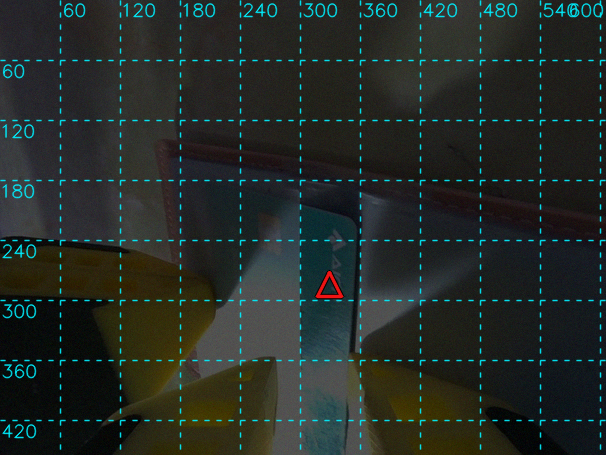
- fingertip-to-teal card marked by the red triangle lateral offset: right: 5 mm
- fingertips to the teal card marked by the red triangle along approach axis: 12 mm
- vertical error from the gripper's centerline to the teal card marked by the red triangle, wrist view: up: 18 mm
